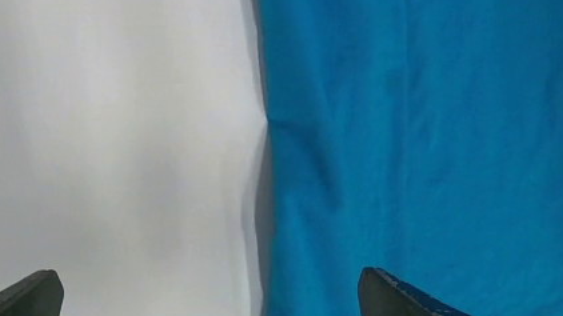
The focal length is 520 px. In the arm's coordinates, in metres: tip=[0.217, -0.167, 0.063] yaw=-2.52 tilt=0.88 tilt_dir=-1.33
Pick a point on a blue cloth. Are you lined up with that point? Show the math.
Blue cloth: pixel (431, 30)
Where the gripper would land if lowered straight down: (146, 256)
Gap right in the picture ≈ 0.138 m
Gap up in the picture ≈ 0.099 m
Picture right, in the arm's axes = (cos(yaw), sin(yaw)) = (cos(-2.52), sin(-2.52)) = (-0.813, -0.582)
Picture up, in the arm's axes = (-sin(yaw), cos(yaw)) = (0.582, -0.813)
Move = gap right × picture right + gap up × picture up = 0.138 × (-0.813, -0.582) + 0.099 × (0.582, -0.813) = (-0.055, -0.161) m
New position = tip + move = (0.217, -0.167) + (-0.055, -0.161) = (0.162, -0.328) m
Distance to move = √((-0.055)² + (-0.161)²) = 0.170 m
Lined up (within 0.02 m)? 0.170 ≥ 0.02, so no
